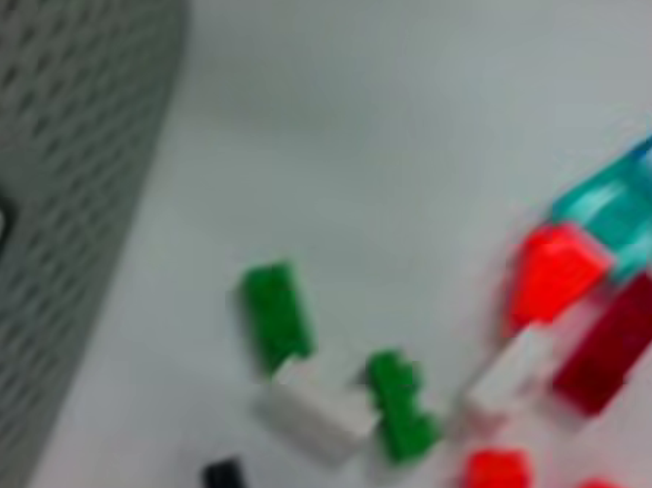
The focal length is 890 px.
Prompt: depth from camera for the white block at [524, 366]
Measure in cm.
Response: 27.4 centimetres

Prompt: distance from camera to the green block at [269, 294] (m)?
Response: 0.282 metres

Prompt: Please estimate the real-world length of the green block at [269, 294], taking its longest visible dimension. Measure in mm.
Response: 31 millimetres

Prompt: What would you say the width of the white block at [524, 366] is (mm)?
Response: 16 millimetres

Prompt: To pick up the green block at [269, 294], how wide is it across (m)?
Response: 0.016 metres

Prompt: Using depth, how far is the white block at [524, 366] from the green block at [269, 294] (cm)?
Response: 8.1 centimetres

